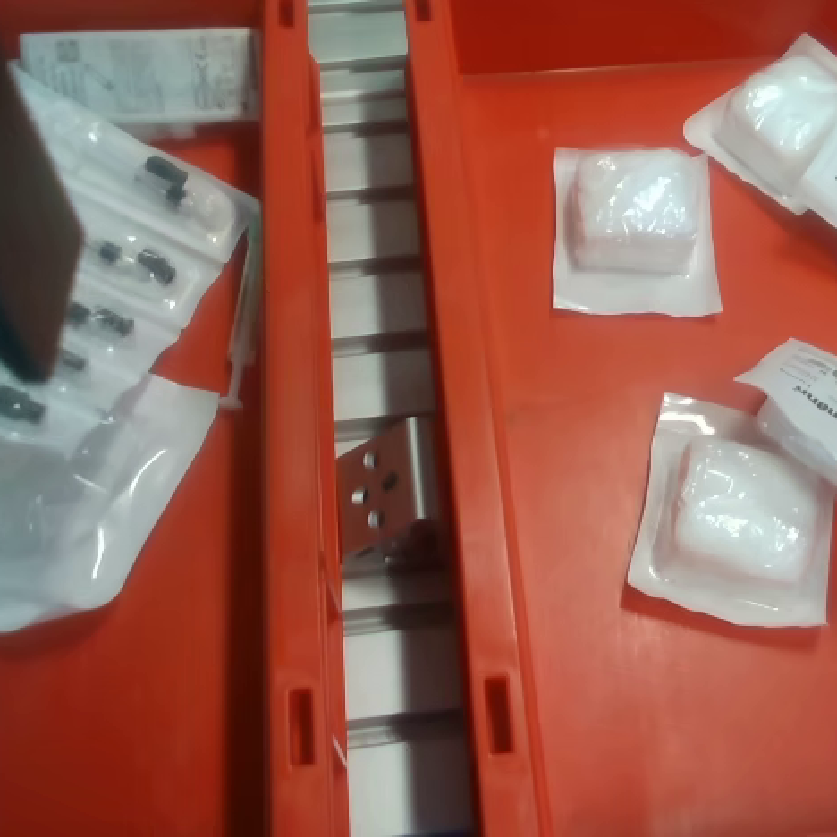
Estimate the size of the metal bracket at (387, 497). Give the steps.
True span ≈ 5.2 cm
Opposite edges: (384, 431), (392, 567)
Span in pixels = sqrt((392 - 384)^2 + (567 - 431)^2) = 136 px
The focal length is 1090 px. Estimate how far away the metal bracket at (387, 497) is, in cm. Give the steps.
Distance = focal length * true span / span in pixels = 1090 * 5.2 / 136 = 41.7 cm
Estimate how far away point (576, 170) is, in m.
0.493
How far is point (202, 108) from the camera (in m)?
0.499
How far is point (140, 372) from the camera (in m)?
0.430
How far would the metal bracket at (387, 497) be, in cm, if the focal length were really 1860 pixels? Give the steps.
Distance = focal length * true span / span in pixels = 1860 * 5.2 / 136 = 71.1 cm
